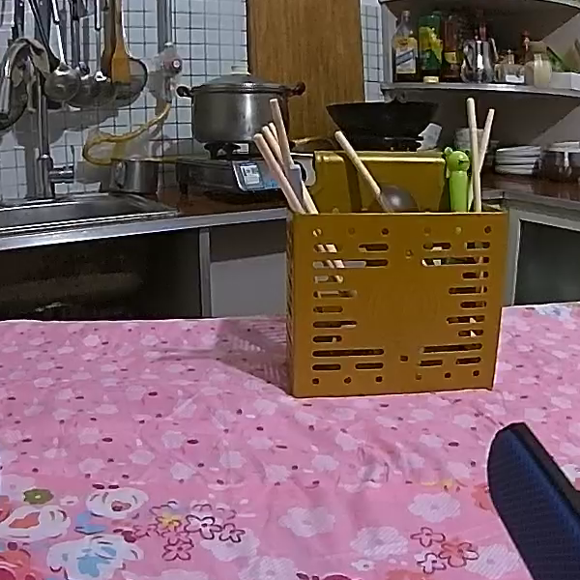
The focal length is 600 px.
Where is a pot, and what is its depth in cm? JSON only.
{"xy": [236, 110], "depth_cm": 140.1}
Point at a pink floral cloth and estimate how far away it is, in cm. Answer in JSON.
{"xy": [202, 579], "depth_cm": 23.5}
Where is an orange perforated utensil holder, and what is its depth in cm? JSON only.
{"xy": [397, 305], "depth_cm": 40.1}
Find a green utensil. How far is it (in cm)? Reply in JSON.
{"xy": [458, 178], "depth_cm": 44.6}
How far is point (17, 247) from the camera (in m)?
1.005
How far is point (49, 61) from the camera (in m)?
1.334
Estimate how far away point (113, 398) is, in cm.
40.9
